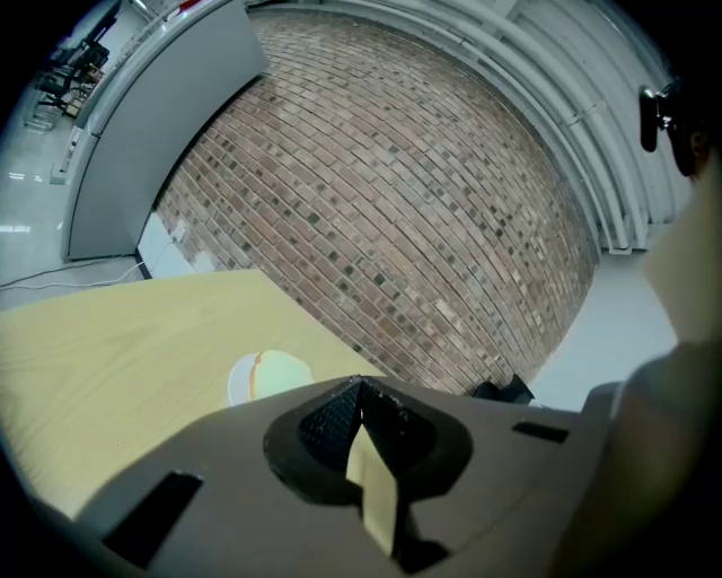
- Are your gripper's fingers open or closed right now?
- Closed, or nearly so
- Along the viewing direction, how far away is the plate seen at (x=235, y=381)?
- About 7.3 in
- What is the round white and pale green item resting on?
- The yellowish wooden table
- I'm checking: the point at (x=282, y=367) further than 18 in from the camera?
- No
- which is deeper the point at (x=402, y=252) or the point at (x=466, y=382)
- The point at (x=466, y=382)
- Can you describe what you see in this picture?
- A wide, tilted wrist view shows my grey and black gripper beside a light wooden table with a round white and pale green item on it, with a brick wall, a grey partition and white overhead pipes in the background.
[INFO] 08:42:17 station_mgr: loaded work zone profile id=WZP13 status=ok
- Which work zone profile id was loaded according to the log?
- WZP13
